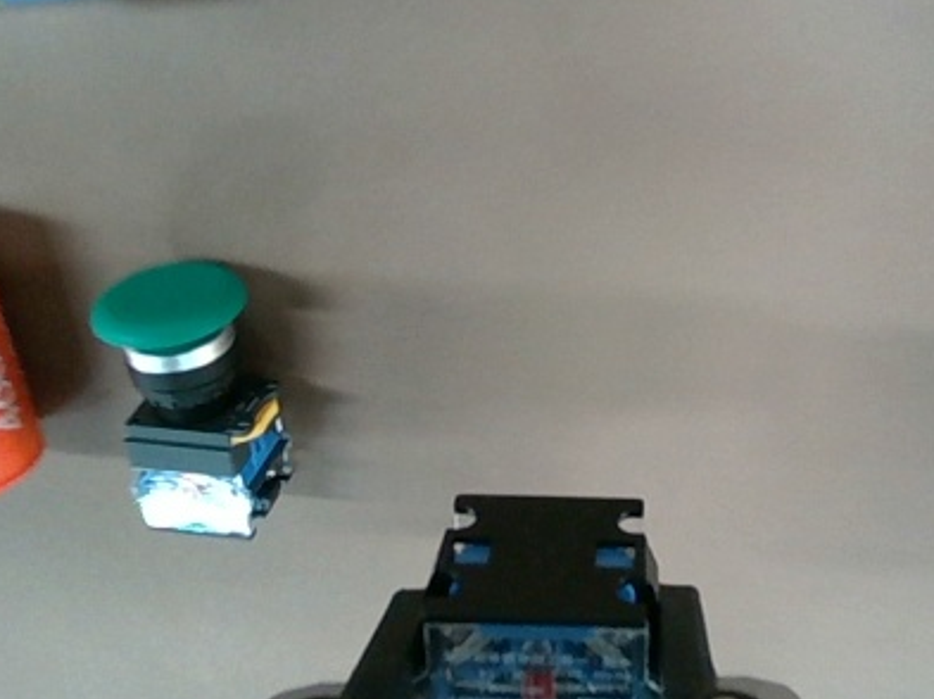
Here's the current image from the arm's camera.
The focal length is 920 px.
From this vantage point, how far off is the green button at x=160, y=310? around 9.6 inches
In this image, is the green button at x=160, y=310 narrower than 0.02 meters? no
